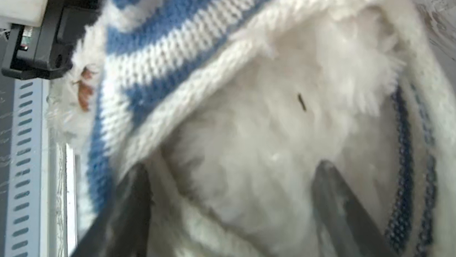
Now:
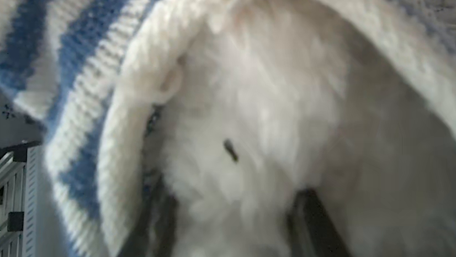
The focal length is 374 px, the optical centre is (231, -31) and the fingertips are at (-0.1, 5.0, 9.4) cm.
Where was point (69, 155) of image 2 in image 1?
[155, 71]
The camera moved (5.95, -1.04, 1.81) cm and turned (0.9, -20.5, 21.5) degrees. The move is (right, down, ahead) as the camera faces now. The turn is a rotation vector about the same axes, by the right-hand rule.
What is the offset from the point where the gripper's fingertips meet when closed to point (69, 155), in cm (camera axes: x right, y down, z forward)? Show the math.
In image 1: (155, 71)
Lens distortion: small
Without the rotation = (155, 71) rotated by (-0.9, 20.5, -21.5) degrees = (332, 74)
Parallax in x = 332 - 69 = 263 px
Pixels from centre = 332 - 231 = 101 px
Depth = (focal length · move right - pixels from centre · move ahead) / parallax = (374 · 5.95 - 101 · 1.81) / 263 = (2225.3 - 182.81) / 263 = 2042.49 / 263 = 7.8 cm
Right of the camera ≈ -3.4 cm
Down from the camera ≈ 3.6 cm
From the fingertips = (right, down, depth) - fingertips = (-3.4, 3.6, 7.8) - (-0.1, 5.0, 9.4) = (-3.3, -1.4, -1.6) cm
If I closed now, would that point be between the fingertips? no
